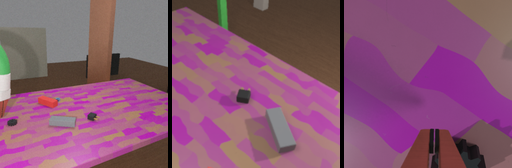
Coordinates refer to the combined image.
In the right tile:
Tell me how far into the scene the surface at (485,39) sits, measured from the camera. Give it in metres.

It's about 0.126 metres away.

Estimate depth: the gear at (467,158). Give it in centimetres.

About 14.3 centimetres.

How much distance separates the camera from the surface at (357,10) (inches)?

I'd estimate 5.1 inches.

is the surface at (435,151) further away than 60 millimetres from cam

yep

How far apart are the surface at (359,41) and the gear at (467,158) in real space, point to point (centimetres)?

Best guess: 11.2 centimetres.

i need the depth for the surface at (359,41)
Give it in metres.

It's roughly 0.136 metres from the lens.

